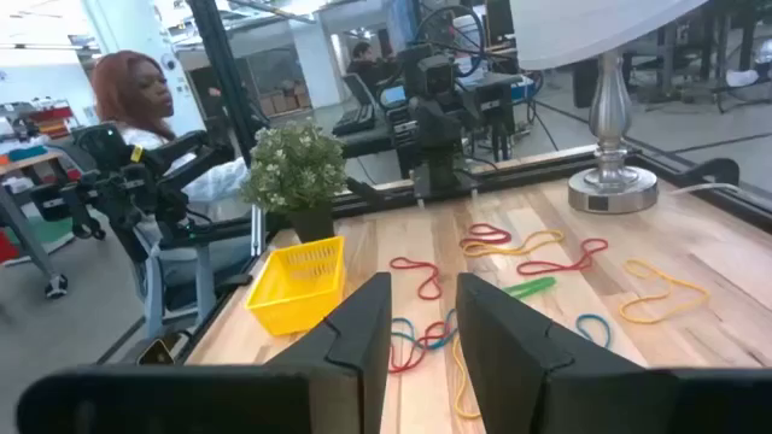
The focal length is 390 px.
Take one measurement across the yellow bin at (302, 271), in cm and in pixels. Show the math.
True size ≈ 12.0 cm
Edge pixels: (247, 299), (343, 278)
Size in the image = √((343 - 247)² + (299 - 278)²) = 98 px
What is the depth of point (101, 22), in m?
2.990
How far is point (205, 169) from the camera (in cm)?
82.7
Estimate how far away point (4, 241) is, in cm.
261.2
